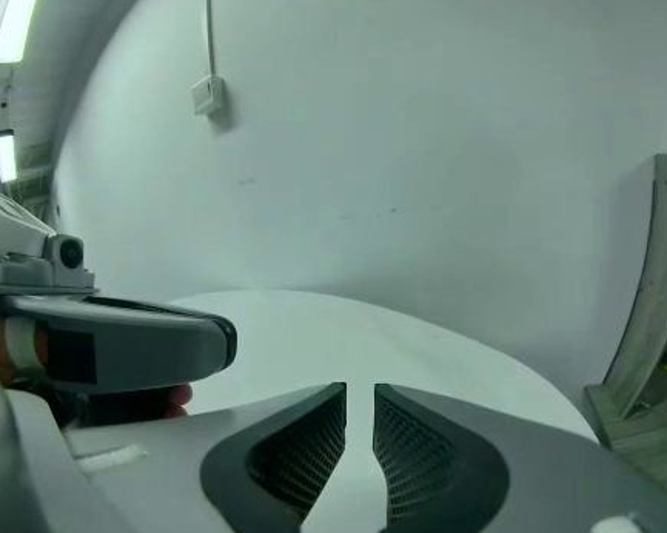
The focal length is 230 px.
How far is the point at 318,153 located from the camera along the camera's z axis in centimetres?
48.1

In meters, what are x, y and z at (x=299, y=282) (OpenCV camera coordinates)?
(-0.092, 0.043, 0.631)

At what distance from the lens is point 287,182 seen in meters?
0.537

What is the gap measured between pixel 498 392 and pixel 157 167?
3.643ft

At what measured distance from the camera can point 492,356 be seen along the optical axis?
0.858ft

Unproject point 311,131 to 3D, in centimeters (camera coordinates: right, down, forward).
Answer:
(-5.2, -29.1, 46.9)

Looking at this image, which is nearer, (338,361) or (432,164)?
(338,361)

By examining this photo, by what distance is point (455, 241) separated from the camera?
0.427m

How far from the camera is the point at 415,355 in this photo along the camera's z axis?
309 millimetres

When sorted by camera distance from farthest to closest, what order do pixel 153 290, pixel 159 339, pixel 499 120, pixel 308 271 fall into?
pixel 153 290 > pixel 308 271 > pixel 499 120 > pixel 159 339

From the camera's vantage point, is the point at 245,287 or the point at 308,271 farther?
the point at 245,287

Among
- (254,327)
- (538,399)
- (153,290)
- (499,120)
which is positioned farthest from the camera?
(153,290)

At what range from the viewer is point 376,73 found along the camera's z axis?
1.225 ft

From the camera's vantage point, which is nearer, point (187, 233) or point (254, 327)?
point (254, 327)

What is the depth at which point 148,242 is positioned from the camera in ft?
3.052

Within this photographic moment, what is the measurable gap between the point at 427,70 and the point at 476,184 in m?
0.236

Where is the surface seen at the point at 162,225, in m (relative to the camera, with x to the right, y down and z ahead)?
(-0.682, -0.162, 0.832)

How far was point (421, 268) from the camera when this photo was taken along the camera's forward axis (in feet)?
1.563

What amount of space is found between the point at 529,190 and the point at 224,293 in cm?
85.4

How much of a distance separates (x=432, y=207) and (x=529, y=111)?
26.1 centimetres

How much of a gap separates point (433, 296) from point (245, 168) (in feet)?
1.839

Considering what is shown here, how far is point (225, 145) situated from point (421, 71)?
0.507m

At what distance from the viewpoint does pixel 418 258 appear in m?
0.472
